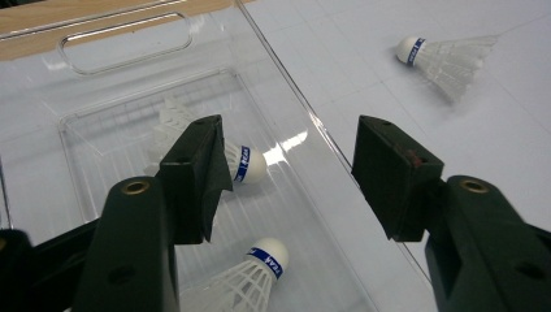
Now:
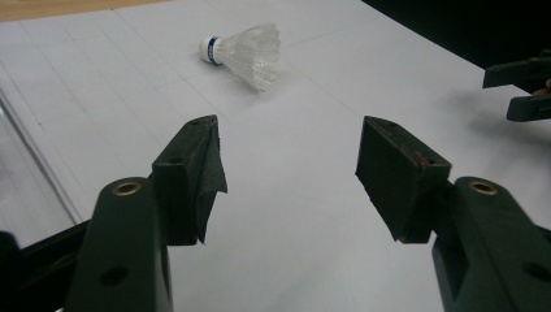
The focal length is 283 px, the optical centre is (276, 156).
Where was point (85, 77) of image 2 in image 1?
[299, 73]
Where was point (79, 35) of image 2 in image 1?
[285, 22]
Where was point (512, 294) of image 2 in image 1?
on the gripper
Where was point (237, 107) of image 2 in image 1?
[433, 120]
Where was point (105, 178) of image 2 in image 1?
[334, 184]
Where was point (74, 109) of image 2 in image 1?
[298, 109]
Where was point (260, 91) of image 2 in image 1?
[454, 102]
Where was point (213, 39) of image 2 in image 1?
[419, 42]
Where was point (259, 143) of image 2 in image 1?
[456, 165]
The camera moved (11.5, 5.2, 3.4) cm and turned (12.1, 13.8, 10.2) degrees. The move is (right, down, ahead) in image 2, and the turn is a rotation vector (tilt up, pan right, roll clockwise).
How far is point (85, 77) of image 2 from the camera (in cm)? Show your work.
In image 1: (299, 73)
Lens distortion: small
Corrected for the turn = (299, 73) rotated by (-12.1, -13.8, -10.2) degrees = (221, 138)
Shift in x = 221 - 85 = 136 px
Pixels from centre = 221 - 276 = -55 px
Depth = (focal length * move right - pixels from centre * move ahead) / shift = (283 * 11.5 - (-55) * 3.4) / 136 = (3254.5 - (-187)) / 136 = 3441.5 / 136 = 25.3 cm
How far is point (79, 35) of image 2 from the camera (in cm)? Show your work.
In image 1: (285, 22)
Lens distortion: small
Corrected for the turn = (285, 22) rotated by (-12.1, -13.8, -10.2) degrees = (200, 93)
Shift in x = 200 - 79 = 121 px
Pixels from centre = 200 - 276 = -76 px
Depth = (focal length * move right - pixels from centre * move ahead) / shift = (283 * 11.5 - (-76) * 3.4) / 121 = (3254.5 - (-258.4)) / 121 = 3512.9 / 121 = 29.0 cm
